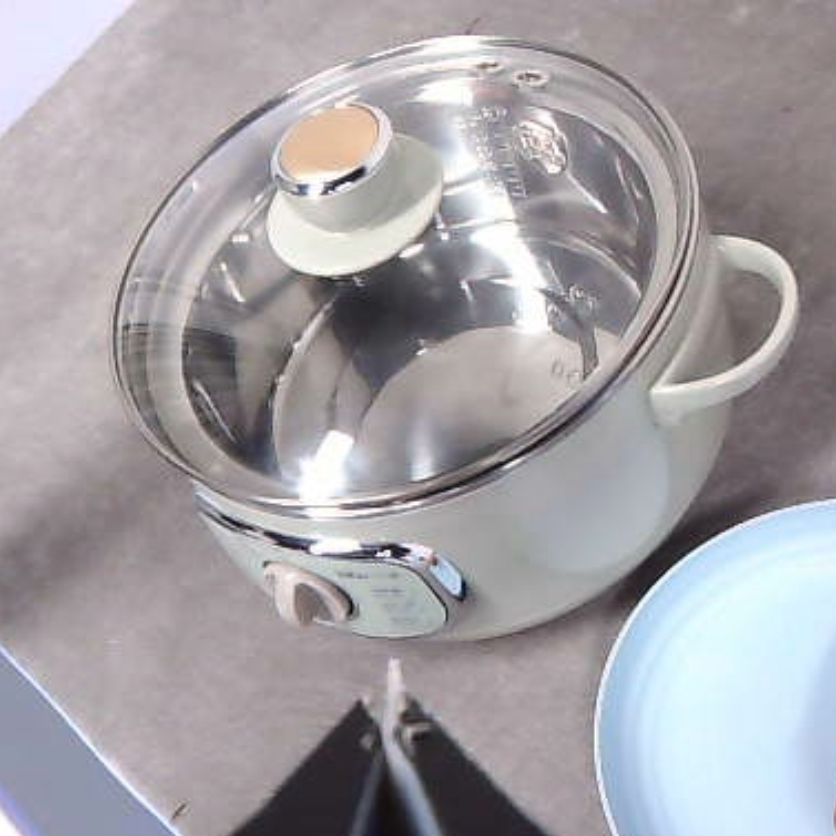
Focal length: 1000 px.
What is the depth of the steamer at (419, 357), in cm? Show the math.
Physical size ≈ 23.3 cm
Endpoints: (211, 526), (685, 142)
Size in the image = sqrt((685 - 211)^2 + (526 - 142)^2) = 610 px
Distance = focal length * physical size / size in the image = 1000 * 23.3 / 610 = 38.2 cm
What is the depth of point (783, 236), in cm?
50.1
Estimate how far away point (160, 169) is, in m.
0.708
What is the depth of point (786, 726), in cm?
38.9
